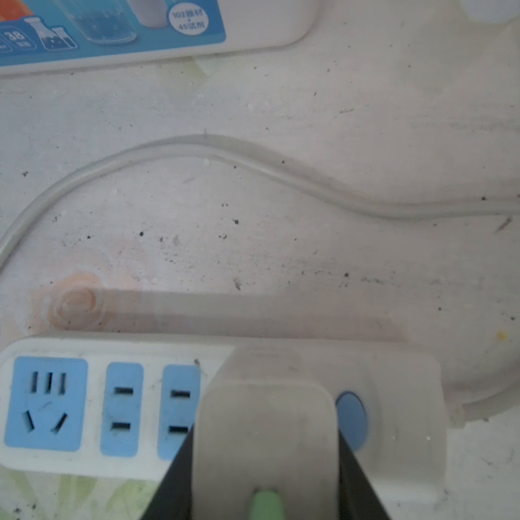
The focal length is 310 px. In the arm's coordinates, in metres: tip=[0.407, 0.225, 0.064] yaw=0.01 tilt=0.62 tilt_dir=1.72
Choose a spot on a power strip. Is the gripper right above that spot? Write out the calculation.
Power strip: pixel (91, 400)
Spot straight below the gripper: (267, 433)
Gap right in the image ~ -0.077 m
Gap up in the image ~ -0.002 m
Image right, in the arm's axes = (cos(yaw), sin(yaw)) = (cos(0.01), sin(0.01)) = (1.000, 0.010)
Image up, in the arm's axes = (-sin(yaw), cos(yaw)) = (-0.010, 1.000)
Move = gap right * image right + gap up * image up = -0.077 * (1.000, 0.010) + (-0.002) * (-0.010, 1.000) = (-0.077, -0.003) m
Target = tip + move = (0.407, 0.225) + (-0.077, -0.003) = (0.330, 0.222) m
Length of the move = sqrt((-0.077)**2 + (-0.003)**2) = 0.077 m
Lined up (within 0.02 m)? 0.077 >= 0.02, so no
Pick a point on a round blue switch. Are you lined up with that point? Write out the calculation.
Round blue switch: pixel (349, 408)
Spot straight below the gripper: (267, 433)
Gap right in the image ~ 0.029 m
Gap up in the image ~ -0.001 m
Image right, in the arm's axes = (cos(yaw), sin(yaw)) = (cos(0.01), sin(0.01)) = (1.000, 0.010)
Image up, in the arm's axes = (-sin(yaw), cos(yaw)) = (-0.010, 1.000)
Move = gap right * image right + gap up * image up = 0.029 * (1.000, 0.010) + (-0.001) * (-0.010, 1.000) = (0.029, -0.001) m
Target = tip + move = (0.407, 0.225) + (0.029, -0.001) = (0.436, 0.224) m
Length of the move = sqrt(0.029**2 + (-0.001)**2) = 0.029 m
Lined up (within 0.02 m)? 0.029 >= 0.02, so no
